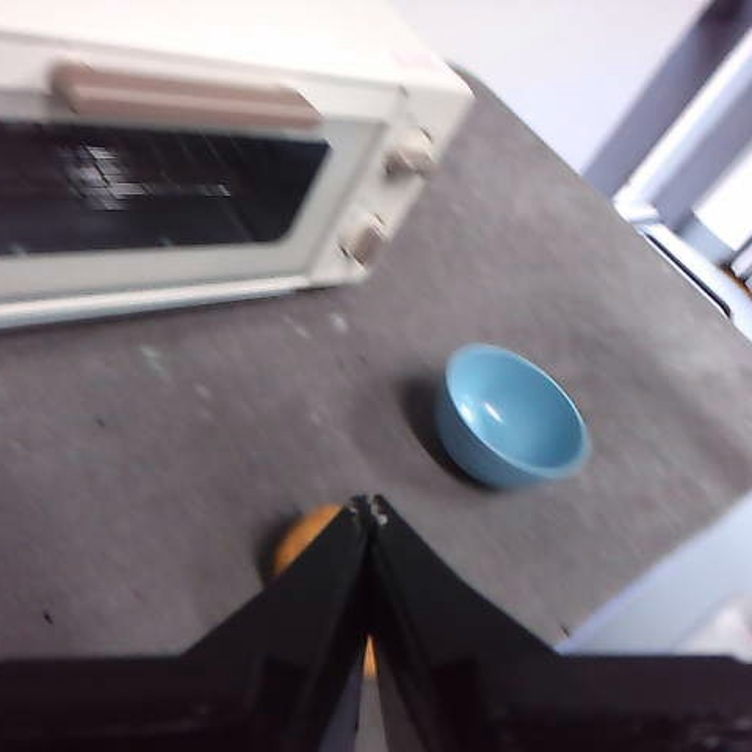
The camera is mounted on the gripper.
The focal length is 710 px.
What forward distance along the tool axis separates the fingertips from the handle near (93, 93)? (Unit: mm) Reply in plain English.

Ignoring sideways offset, the handle near (93, 93) is ahead of the fingertips along the gripper's pointing direction by 223 millimetres.

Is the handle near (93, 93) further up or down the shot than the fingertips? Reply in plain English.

The handle near (93, 93) is further up in the shot.

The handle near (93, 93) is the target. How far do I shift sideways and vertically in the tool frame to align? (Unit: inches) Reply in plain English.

Aligning the claw with the handle near (93, 93) in the tool frame takes 5 inches left and 3 inches up.

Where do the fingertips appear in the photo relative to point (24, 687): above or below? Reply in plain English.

In the photo, the fingertips are above point (24, 687).

